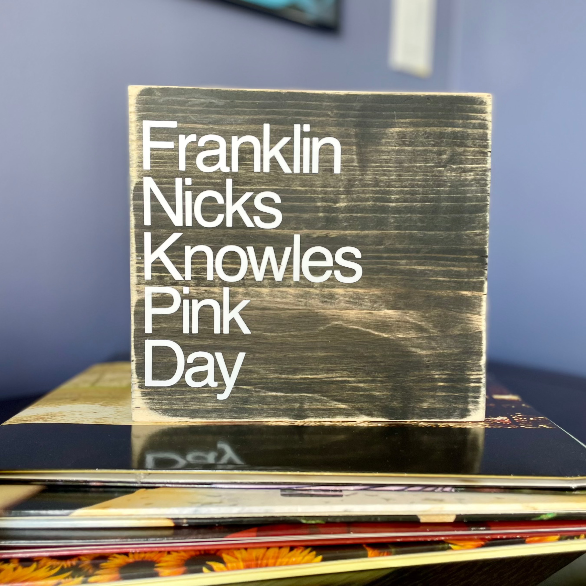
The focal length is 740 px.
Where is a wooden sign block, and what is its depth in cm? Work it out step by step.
Location: (309, 256)
Edges: (133, 253), (484, 259)
Size in pixels = √((484 - 133)² + (259 - 253)²) = 351 px
Actual size ≈ 18.2 cm
Depth = focal length × actual size / size in pixels = 740 × 18.2 / 351 = 38.4 cm
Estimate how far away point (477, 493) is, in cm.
33.0
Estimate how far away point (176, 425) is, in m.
0.384
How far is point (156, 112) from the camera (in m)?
0.376
